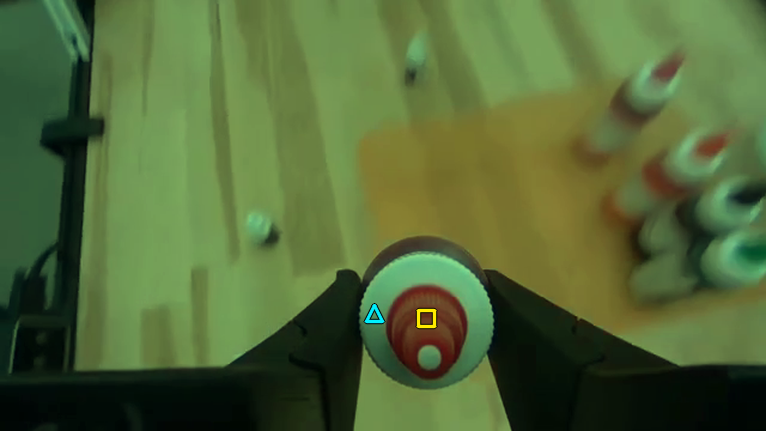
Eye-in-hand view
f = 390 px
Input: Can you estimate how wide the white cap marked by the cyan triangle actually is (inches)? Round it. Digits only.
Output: 1
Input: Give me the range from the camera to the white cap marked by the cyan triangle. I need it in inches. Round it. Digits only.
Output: 3
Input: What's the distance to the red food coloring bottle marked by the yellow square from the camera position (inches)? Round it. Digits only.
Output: 3
